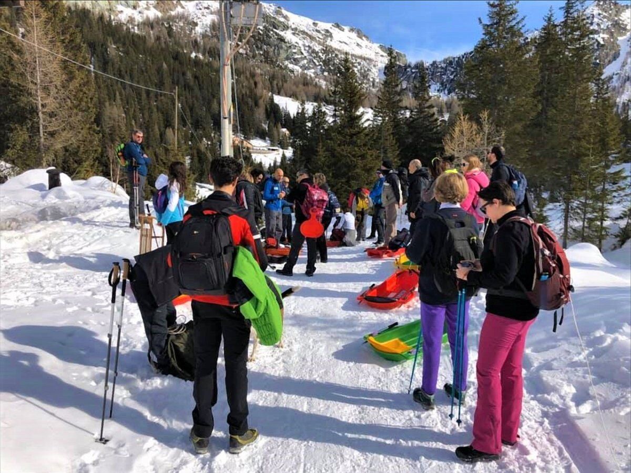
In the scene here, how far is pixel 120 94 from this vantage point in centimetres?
7294

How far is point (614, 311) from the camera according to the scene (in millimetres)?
4766

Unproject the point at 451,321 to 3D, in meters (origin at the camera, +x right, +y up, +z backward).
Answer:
(1.18, -0.74, -3.53)

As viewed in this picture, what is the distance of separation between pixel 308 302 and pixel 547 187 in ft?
125

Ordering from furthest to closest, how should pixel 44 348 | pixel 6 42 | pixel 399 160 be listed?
1. pixel 399 160
2. pixel 6 42
3. pixel 44 348

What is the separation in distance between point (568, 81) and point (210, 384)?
45126 mm

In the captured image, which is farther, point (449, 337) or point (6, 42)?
point (6, 42)

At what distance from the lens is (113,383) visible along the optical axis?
3.29 meters

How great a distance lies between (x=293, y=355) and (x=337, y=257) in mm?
4944

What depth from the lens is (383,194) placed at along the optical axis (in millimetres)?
9422

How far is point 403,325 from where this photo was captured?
4867 mm

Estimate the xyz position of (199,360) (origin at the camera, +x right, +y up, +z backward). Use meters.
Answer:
(-0.84, -0.90, -2.95)

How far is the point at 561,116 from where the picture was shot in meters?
35.9

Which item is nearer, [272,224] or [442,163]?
[442,163]

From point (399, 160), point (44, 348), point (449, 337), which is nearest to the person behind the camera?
point (449, 337)

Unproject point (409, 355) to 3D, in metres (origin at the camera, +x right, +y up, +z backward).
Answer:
(1.02, -1.28, -4.38)

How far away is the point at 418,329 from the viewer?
4.75 m

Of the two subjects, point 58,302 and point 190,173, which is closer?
point 58,302

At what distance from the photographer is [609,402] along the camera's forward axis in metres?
3.43

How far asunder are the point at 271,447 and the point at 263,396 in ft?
2.44

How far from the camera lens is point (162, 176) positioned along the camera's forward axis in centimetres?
557

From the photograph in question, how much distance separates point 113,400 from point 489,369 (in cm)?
314

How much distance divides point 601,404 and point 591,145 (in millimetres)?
36101
